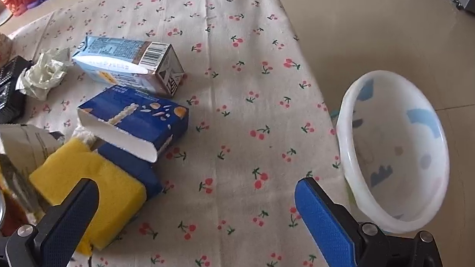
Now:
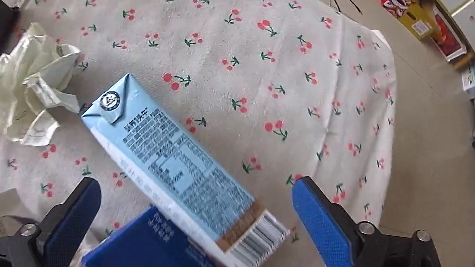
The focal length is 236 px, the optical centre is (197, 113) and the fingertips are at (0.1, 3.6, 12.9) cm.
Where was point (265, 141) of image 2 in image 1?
[170, 40]
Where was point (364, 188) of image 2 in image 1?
[263, 33]
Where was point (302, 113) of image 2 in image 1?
[186, 19]
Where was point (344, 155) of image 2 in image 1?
[228, 23]
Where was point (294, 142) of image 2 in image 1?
[188, 32]
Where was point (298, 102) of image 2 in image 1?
[183, 16]
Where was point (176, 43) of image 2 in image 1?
[114, 30]
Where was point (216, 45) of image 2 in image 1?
[133, 20]
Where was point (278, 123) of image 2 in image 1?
[174, 29]
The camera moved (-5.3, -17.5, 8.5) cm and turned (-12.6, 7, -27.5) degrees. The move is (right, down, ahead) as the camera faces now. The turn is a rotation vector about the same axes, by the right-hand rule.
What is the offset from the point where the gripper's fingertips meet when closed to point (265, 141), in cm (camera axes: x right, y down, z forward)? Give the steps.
Match in image 1: (170, 40)
Lens distortion: small
Corrected for the turn = (170, 40) rotated by (12.6, -7, 27.5) degrees = (192, -34)
Parallax in y = -34 - 141 = -175 px
Pixels from centre = -34 - 113 = -147 px
Depth = (focal length * move down - pixels from centre * move ahead) / parallax = (236 * (-17.5) - (-147) * 8.5) / (-175) = (-4130 - (-1249.5)) / (-175) = -2880.5 / (-175) = 16.5 cm
Right of the camera ≈ 4.9 cm
Down from the camera ≈ 2.1 cm
Offset = (right, down, depth) - fingertips = (4.9, 2.1, 16.5) - (0.1, 3.6, 12.9) = (4.8, -1.5, 3.6) cm
Is that point where the fingertips would close? no
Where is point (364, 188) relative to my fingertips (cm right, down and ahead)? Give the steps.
Match in image 1: (263, 33)
Lens distortion: too large to triangulate
Depth ≈ 16.4 cm
Right of the camera ≈ 14.8 cm
Down from the camera ≈ 6.7 cm
Offset = (right, down, depth) - fingertips = (14.8, 6.7, 16.4) - (0.1, 3.6, 12.9) = (14.7, 3.1, 3.5) cm
Is that point where the fingertips would close? no
